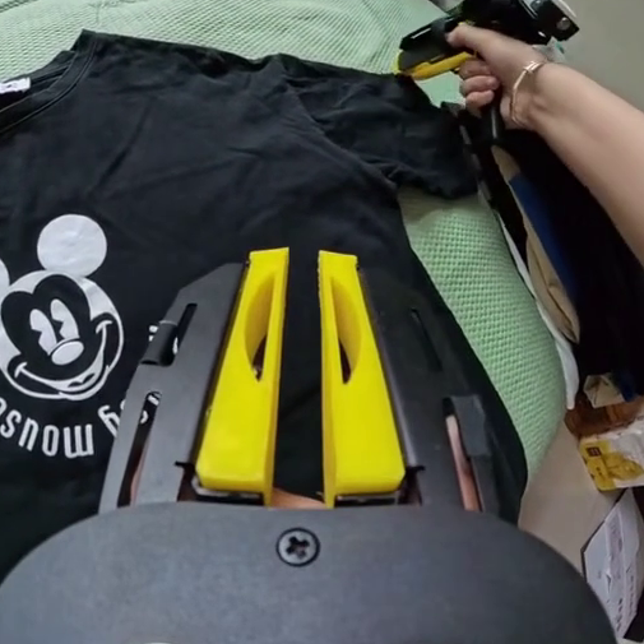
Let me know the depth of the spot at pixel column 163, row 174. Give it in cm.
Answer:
22.3 cm
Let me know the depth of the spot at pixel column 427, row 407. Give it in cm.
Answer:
7.9 cm
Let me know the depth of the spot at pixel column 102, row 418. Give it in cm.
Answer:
17.0 cm
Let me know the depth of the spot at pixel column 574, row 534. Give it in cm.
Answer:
102.4 cm
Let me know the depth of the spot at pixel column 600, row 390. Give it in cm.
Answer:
32.1 cm
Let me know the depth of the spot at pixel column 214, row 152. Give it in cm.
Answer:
24.3 cm
